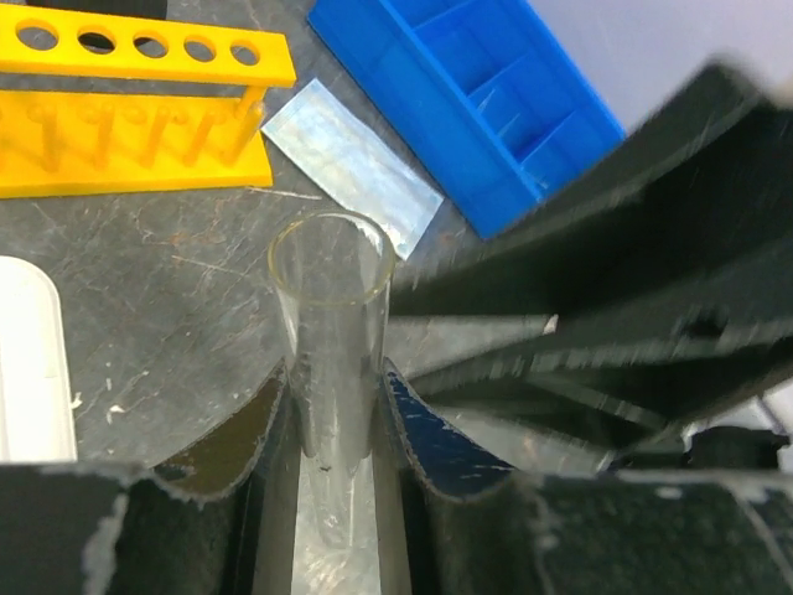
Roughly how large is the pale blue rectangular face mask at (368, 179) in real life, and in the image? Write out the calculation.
Physical span ≈ 17.3 cm
Opposite edges: (287, 104), (424, 231)
Span in pixels = √((424 - 287)² + (231 - 104)²) = 187 px
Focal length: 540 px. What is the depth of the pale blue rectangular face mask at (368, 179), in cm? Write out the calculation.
Depth = focal length · physical span / span in pixels = 540 · 17.3 / 187 = 50.0 cm
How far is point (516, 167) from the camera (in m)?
0.478
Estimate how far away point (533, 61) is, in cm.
59.4
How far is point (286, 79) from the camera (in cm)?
38.0
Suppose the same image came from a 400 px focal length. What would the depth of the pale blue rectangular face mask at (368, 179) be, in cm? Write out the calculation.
Depth = focal length · physical span / span in pixels = 400 · 17.3 / 187 = 37.0 cm
